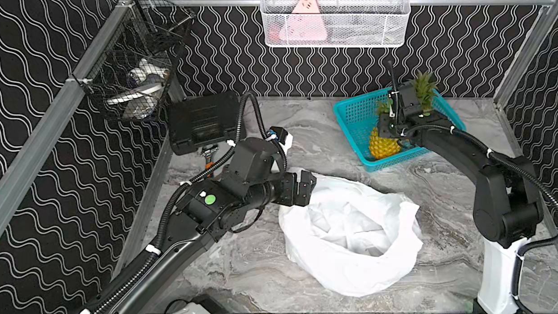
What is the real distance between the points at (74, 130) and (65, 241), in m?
0.237
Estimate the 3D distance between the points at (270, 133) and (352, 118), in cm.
54.3
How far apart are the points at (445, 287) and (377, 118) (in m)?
0.453
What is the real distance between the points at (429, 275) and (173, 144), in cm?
81.9
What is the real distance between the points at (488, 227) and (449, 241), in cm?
37.3
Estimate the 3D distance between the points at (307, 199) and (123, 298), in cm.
32.4
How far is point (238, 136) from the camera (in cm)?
53.5
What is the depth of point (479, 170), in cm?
56.1
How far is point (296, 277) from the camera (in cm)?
84.4
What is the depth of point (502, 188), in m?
0.536
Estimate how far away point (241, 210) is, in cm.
51.6
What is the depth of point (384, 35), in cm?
91.3
